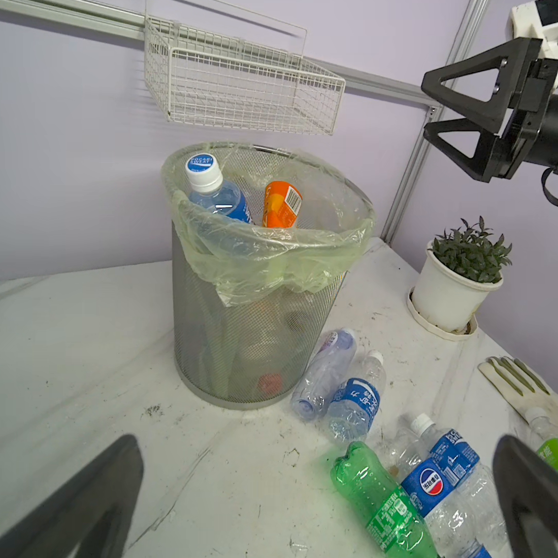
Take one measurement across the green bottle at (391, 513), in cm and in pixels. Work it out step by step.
Actual size: about 5.7 cm
Edges: (368, 531), (410, 501)
Apparent size = sqrt((410 - 368)^2 + (531 - 501)^2) = 52 px
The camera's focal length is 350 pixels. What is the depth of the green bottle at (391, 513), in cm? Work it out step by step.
Depth = focal length * actual size / apparent size = 350 * 5.7 / 52 = 38.4 cm
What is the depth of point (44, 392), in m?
0.445
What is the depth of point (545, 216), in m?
0.753
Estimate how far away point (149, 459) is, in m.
0.417
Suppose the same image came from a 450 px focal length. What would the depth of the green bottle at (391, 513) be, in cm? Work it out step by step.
Depth = focal length * actual size / apparent size = 450 * 5.7 / 52 = 49.3 cm
